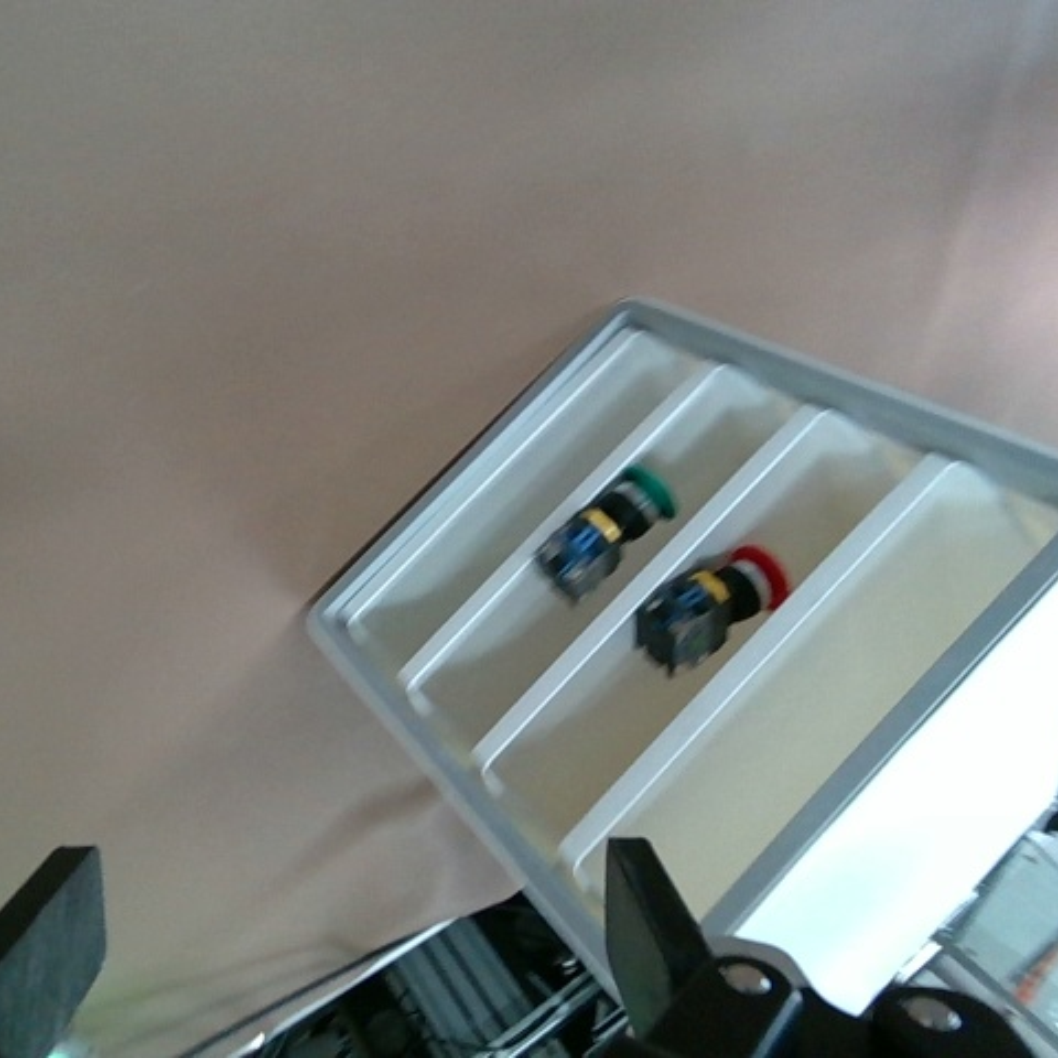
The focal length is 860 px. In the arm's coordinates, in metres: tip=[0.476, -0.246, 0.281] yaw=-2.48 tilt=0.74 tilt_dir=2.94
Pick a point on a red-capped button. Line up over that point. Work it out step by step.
Red-capped button: at (713, 609)
Spot straight below the gripper: (37, 354)
Error right in the image ≈ 0.245 m
Error up in the image ≈ -0.127 m
Image right, in the arm's axes = (cos(yaw), sin(yaw)) = (cos(-2.48), sin(-2.48)) = (-0.789, -0.614)
Image up, in the arm's axes = (-sin(yaw), cos(yaw)) = (0.614, -0.789)
Move = error right × image right + error up × image up = 0.245 × (-0.789, -0.614) + (-0.127) × (0.614, -0.789) = (-0.271, -0.050) m
New position = tip + move = (0.476, -0.246) + (-0.271, -0.050) = (0.205, -0.296) m
Distance to move = √((-0.271)² + (-0.050)²) = 0.276 m
Lined up before the move (within 0.02 m)? 0.276 ≥ 0.02, so no
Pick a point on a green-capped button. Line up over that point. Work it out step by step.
Green-capped button: at (605, 530)
Spot straight below the gripper: (37, 354)
Error right in the image ≈ 0.232 m
Error up in the image ≈ -0.114 m
Image right, in the arm's axes = (cos(yaw), sin(yaw)) = (cos(-2.48), sin(-2.48)) = (-0.789, -0.614)
Image up, in the arm's axes = (-sin(yaw), cos(yaw)) = (0.614, -0.789)
Move = error right × image right + error up × image up = 0.232 × (-0.789, -0.614) + (-0.114) × (0.614, -0.789) = (-0.253, -0.053) m
New position = tip + move = (0.476, -0.246) + (-0.253, -0.053) = (0.223, -0.299) m
Distance to move = √((-0.253)² + (-0.053)²) = 0.258 m
Lined up before the move (within 0.02 m)? 0.258 ≥ 0.02, so no
